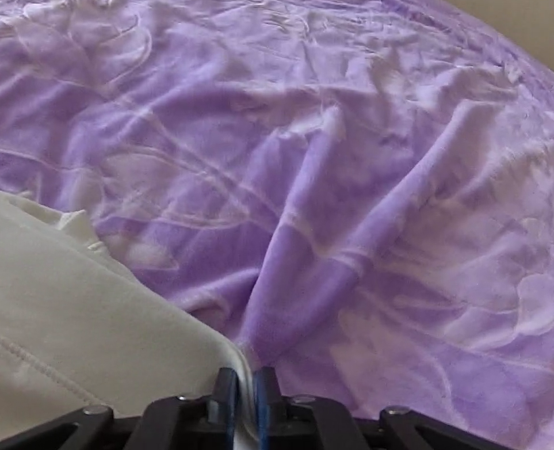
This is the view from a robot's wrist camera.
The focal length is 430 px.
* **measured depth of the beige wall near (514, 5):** 50.5 in
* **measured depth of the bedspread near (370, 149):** 11.1 in
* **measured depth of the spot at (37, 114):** 8.9 in
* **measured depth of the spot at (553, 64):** 53.0 in
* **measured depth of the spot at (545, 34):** 51.1 in
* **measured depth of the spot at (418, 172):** 10.9 in
